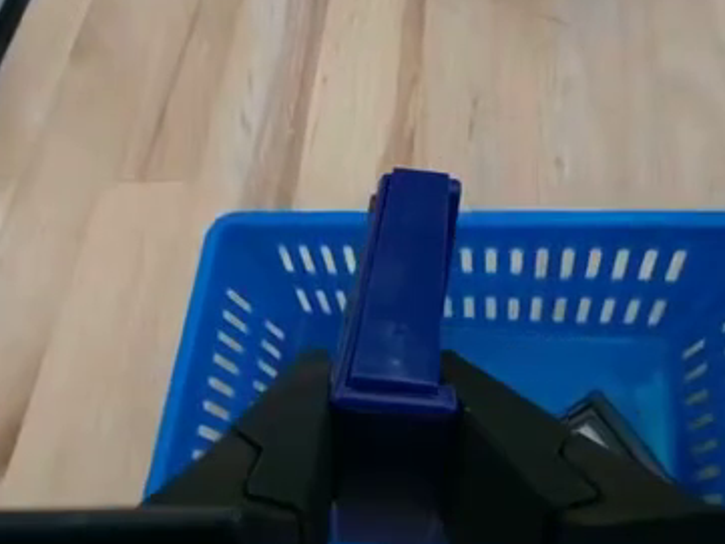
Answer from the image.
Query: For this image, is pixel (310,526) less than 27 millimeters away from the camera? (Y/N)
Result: N
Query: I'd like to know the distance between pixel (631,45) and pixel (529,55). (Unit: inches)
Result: 1.6 inches
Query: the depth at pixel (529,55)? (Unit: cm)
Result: 27.5 centimeters
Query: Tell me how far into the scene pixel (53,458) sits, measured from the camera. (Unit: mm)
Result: 231 millimeters
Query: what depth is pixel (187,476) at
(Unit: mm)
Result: 64 millimeters
